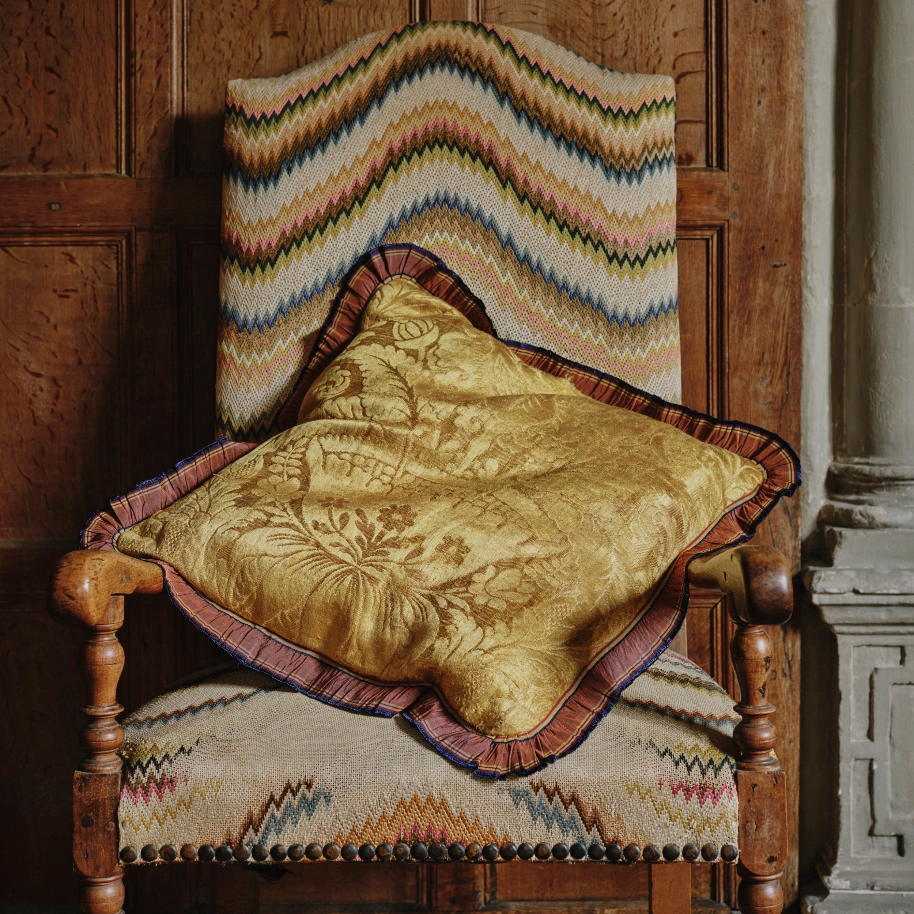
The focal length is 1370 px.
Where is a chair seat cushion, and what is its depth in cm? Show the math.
Pixel: (407, 788)
Edge pixels: (123, 770), (731, 774)
Size in pixels = √((731 − 123)² + (774 − 770)²) = 608 px
Actual size ≈ 52.9 cm
Depth = focal length × actual size / size in pixels = 1370 × 52.9 / 608 = 119.2 cm
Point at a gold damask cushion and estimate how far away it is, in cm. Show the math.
Pixel: (452, 534)
Edge pixels: (84, 539), (770, 506)
Size in pixels = √((770 − 84)² + (539 − 506)²) = 687 px
Actual size ≈ 65.5 cm
Depth = focal length × actual size / size in pixels = 1370 × 65.5 / 687 = 130.6 cm
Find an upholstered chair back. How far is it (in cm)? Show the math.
Pixel: (454, 194)
Edge pixels: (224, 216), (673, 187)
Size in pixels = √((673 − 224)² + (216 − 187)²) = 450 px
Actual size ≈ 50.8 cm
Depth = focal length × actual size / size in pixels = 1370 × 50.8 / 450 = 154.7 cm
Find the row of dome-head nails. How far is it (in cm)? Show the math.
Pixel: (436, 854)
Edge pixels: (121, 854), (737, 850)
Size in pixels = √((737 − 121)² + (854 − 850)²) = 616 px
Actual size ≈ 53.3 cm
Depth = focal length × actual size / size in pixels = 1370 × 53.3 / 616 = 118.5 cm
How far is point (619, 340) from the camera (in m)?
1.519
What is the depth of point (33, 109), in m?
1.679
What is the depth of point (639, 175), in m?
1.534
